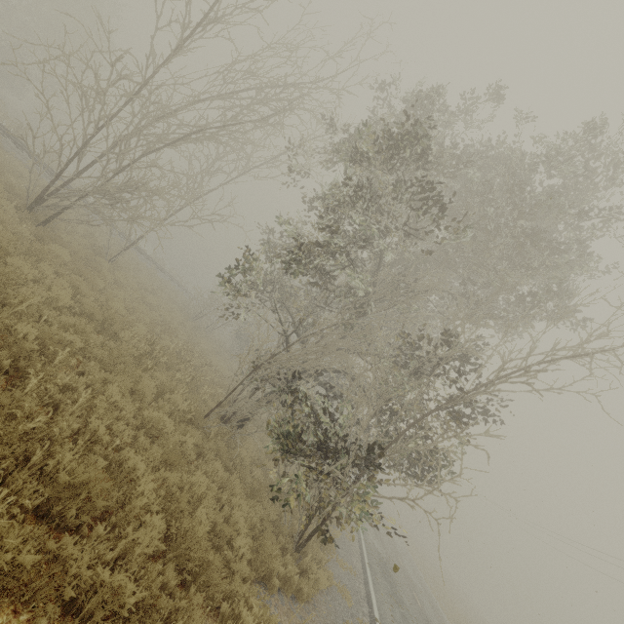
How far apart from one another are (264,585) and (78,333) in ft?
22.1

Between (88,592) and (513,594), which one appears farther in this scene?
(513,594)

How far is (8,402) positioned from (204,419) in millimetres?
5904

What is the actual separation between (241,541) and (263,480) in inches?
161

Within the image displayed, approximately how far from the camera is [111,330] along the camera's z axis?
362 inches

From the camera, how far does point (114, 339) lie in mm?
9344

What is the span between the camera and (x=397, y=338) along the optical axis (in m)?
8.82

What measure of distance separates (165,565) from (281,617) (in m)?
2.77

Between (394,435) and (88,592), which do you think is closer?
(88,592)

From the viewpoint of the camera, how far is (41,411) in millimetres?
3986

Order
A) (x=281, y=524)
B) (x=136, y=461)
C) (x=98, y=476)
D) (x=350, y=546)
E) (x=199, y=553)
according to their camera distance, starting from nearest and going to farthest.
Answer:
(x=98, y=476)
(x=199, y=553)
(x=136, y=461)
(x=281, y=524)
(x=350, y=546)

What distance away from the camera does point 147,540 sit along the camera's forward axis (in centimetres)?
413

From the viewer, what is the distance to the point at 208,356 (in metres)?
19.7

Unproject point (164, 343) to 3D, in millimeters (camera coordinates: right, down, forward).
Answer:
(-6092, 1307, 12867)

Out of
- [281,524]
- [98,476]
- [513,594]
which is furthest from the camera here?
[513,594]

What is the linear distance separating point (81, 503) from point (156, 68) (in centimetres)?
1265

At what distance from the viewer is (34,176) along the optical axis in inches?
637

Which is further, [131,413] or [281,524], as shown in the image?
[281,524]

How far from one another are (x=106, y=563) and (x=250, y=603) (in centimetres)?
275

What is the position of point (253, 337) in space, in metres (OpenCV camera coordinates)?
(-2.48, 1.11, 13.34)

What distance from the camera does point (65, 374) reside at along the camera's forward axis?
5797 millimetres

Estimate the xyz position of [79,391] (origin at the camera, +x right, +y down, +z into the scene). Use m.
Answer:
(-4.34, 1.48, 5.82)
